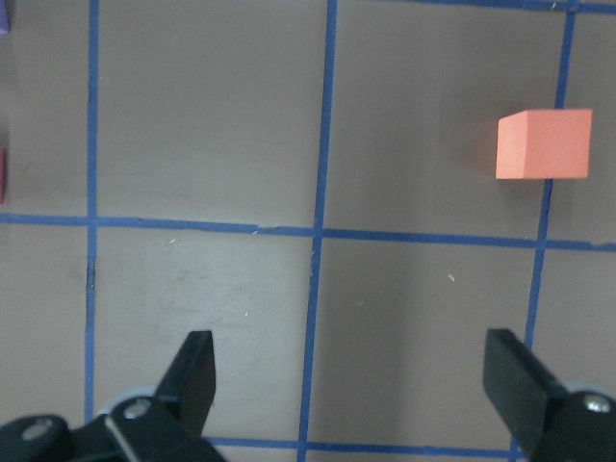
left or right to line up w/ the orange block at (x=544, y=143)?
Right.
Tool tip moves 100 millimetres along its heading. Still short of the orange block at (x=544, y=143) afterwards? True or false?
True.
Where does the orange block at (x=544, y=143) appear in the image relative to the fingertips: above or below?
Above.
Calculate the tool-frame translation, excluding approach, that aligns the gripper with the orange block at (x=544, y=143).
Right: 189 millimetres / up: 63 millimetres.
